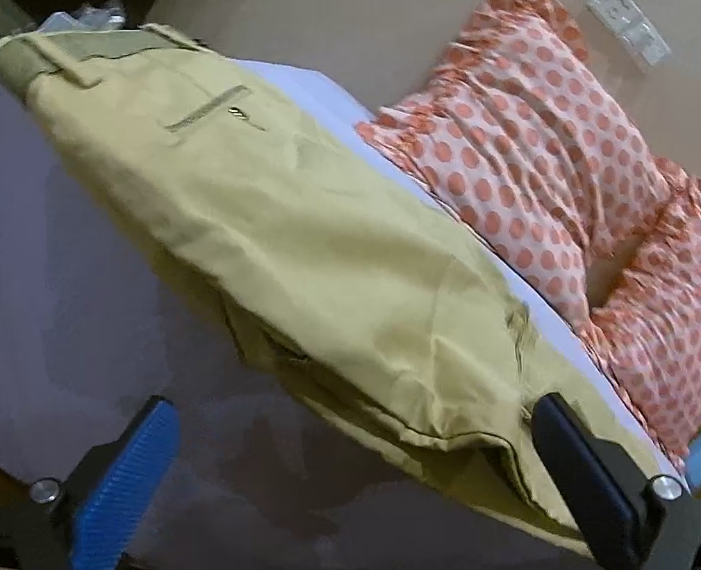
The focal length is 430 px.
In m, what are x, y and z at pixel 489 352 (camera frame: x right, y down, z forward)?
(0.077, 0.038, 0.226)

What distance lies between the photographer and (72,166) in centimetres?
12.7

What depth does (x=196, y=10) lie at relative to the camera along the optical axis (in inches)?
26.38

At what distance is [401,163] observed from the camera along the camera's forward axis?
0.506 meters

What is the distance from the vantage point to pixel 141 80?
17.3 cm

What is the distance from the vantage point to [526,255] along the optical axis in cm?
56.1

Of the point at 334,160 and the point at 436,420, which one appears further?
the point at 334,160

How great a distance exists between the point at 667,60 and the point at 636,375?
1.944 ft

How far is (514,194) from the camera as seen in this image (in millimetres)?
549

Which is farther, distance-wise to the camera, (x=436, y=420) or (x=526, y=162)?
(x=526, y=162)

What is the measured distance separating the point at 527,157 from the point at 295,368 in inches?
21.54

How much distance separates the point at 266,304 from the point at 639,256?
0.804 meters

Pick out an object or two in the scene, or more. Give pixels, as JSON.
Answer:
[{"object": "pale lilac sheet", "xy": [10, 273]}]

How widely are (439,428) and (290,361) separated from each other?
6.6 centimetres

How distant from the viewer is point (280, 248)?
159mm

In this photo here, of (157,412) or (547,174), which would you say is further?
(547,174)

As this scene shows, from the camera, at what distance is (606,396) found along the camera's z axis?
0.523m

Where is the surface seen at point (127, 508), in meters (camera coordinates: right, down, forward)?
(-0.051, 0.051, 0.078)
